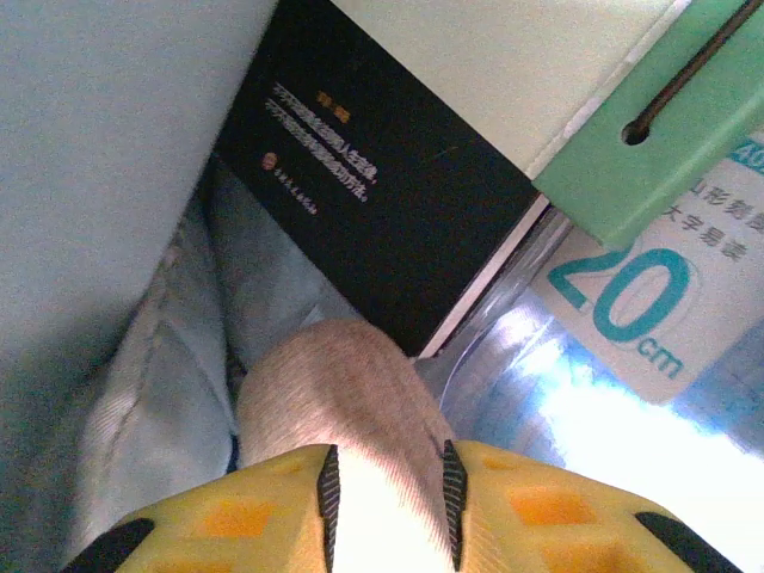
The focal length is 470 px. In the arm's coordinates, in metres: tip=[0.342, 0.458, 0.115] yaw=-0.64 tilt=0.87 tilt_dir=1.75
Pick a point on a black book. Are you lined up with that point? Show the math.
Black book: pixel (401, 203)
Where the gripper would land if it went straight down: (523, 419)
Offset right in the image ≈ -0.016 m
Offset up in the image ≈ 0.062 m
Image right, in the arm's axes = (cos(yaw), sin(yaw)) = (cos(-0.64), sin(-0.64)) = (0.802, -0.597)
Image up, in the arm's axes = (-sin(yaw), cos(yaw)) = (0.597, 0.802)
Move = offset right × image right + offset up × image up = -0.016 × (0.802, -0.597) + 0.062 × (0.597, 0.802) = (0.024, 0.059) m
New position = tip + move = (0.342, 0.458) + (0.024, 0.059) = (0.366, 0.517) m
Length of the move = √(0.024² + 0.059²) = 0.064 m
Lined up (within 0.02 m)? 0.064 ≥ 0.02, so no
